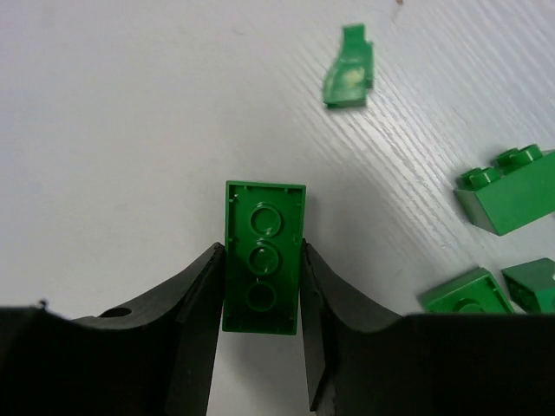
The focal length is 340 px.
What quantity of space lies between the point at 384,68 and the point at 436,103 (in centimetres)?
2.8

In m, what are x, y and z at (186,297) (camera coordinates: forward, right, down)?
(0.088, -0.024, 0.022)

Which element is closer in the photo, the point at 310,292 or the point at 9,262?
the point at 310,292

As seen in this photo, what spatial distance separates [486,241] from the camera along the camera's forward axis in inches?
6.03

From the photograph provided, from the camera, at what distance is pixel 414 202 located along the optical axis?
0.522 ft

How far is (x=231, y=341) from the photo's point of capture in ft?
0.622

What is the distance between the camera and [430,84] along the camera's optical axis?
0.499ft

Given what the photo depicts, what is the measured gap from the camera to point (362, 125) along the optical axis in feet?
0.528

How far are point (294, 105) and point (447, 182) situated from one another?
8.1 centimetres

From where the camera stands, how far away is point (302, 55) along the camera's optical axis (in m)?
0.164

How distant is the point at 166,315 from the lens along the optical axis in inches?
2.82

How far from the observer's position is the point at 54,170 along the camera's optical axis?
207 mm

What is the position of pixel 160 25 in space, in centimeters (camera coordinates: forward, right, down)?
(18.0, -6.3, -10.1)

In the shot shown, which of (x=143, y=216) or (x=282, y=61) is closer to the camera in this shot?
(x=282, y=61)

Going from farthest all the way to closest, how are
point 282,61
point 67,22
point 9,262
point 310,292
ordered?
point 9,262 > point 67,22 > point 282,61 > point 310,292

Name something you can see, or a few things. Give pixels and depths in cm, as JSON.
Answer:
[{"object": "table", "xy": [114, 113], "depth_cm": 19.3}]
